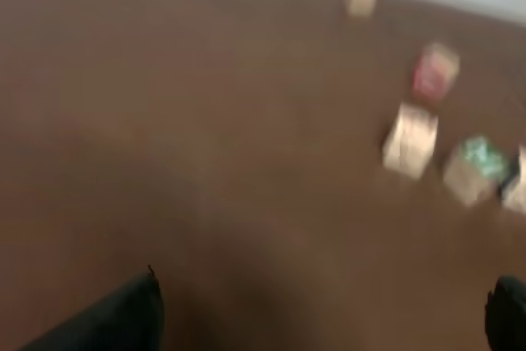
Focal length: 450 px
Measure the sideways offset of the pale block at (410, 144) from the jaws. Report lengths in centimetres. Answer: Right 6.0 centimetres.
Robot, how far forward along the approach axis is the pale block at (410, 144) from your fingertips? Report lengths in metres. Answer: Roughly 0.215 metres.
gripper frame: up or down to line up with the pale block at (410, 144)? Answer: Down.
